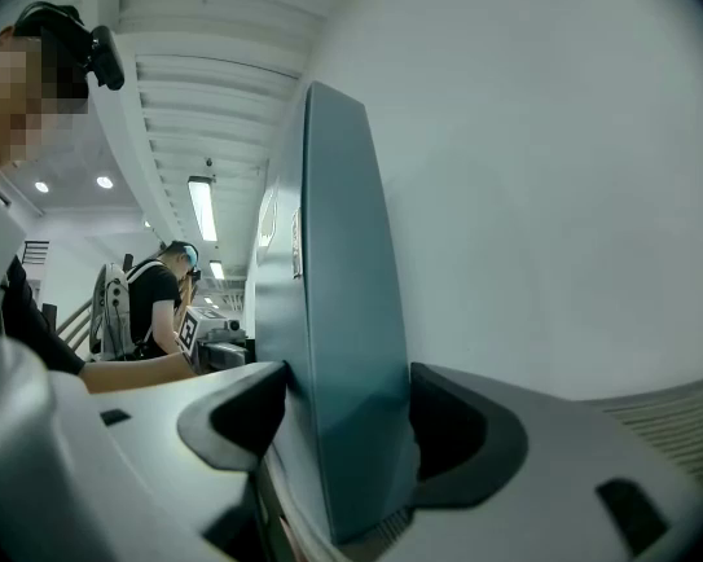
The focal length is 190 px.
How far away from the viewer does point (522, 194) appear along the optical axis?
93mm

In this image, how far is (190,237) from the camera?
102.88 inches

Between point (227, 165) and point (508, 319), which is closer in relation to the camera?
point (508, 319)

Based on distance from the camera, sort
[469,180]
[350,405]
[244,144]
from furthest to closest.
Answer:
[244,144] → [469,180] → [350,405]

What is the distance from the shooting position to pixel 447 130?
0.131m

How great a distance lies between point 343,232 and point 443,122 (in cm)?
14.5

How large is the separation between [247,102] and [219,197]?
1.261 m

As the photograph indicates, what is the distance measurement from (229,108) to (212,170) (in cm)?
72.4

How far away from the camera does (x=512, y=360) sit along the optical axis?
9.9 cm

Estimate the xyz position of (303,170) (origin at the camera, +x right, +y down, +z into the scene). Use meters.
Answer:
(-0.029, -0.068, 0.108)

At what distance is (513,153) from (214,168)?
89.92 inches

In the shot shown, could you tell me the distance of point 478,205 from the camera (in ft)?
0.387

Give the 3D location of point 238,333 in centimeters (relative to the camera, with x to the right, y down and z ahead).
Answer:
(-20.0, 9.6, 31.6)

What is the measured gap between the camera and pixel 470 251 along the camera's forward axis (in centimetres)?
12.3

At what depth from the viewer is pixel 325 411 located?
0.293 feet

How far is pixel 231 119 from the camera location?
3.622 ft

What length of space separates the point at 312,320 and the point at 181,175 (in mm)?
2467

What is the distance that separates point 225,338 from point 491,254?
368 millimetres

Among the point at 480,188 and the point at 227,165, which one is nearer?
the point at 480,188

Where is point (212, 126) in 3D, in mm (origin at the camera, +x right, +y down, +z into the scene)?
(-1130, -1245, 1106)

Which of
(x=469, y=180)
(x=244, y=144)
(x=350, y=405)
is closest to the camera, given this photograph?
(x=350, y=405)

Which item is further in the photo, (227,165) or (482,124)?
(227,165)

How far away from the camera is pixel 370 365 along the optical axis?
3.99 inches
